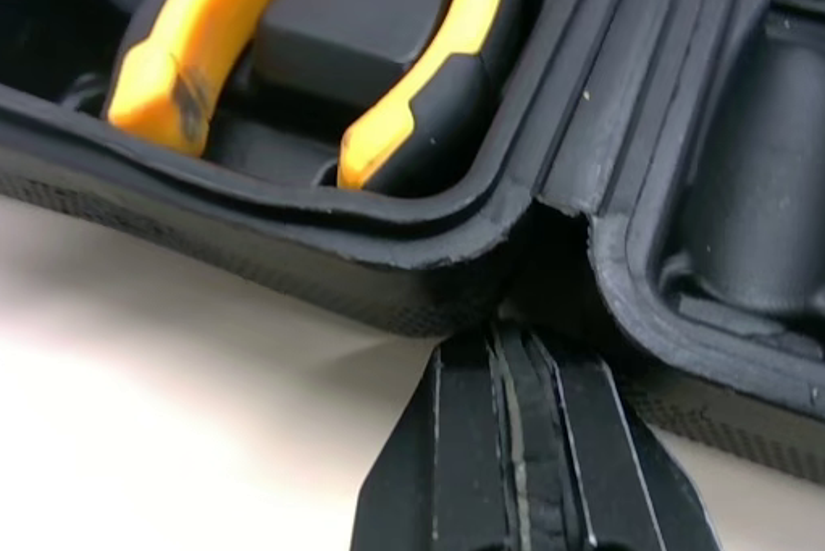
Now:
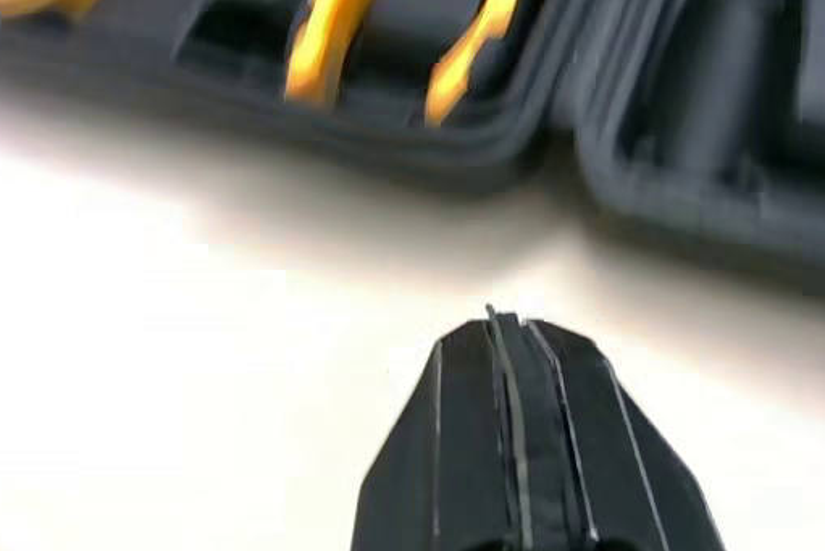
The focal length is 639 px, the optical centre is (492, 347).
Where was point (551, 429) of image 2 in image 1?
on the gripper
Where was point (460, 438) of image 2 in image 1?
on the gripper
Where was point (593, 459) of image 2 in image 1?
on the gripper
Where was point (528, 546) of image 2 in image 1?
on the gripper
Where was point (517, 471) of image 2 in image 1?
on the gripper
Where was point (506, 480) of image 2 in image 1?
on the gripper
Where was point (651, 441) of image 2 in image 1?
on the gripper
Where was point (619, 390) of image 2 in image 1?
on the gripper
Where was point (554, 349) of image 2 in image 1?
on the gripper
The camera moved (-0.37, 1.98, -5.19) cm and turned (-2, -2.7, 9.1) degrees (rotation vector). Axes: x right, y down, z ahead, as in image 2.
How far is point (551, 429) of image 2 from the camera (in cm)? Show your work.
Same point in image 1: it moves with the camera, so can't triangulate
Depth by eye ≈ 6.5 cm
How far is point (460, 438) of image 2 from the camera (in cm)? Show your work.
Same point in image 1: it moves with the camera, so can't triangulate
Depth by eye ≈ 6.4 cm
